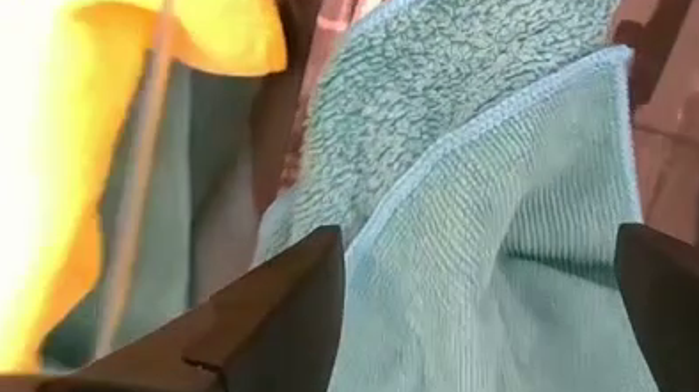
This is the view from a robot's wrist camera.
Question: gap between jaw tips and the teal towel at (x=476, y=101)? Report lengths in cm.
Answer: 6.7 cm

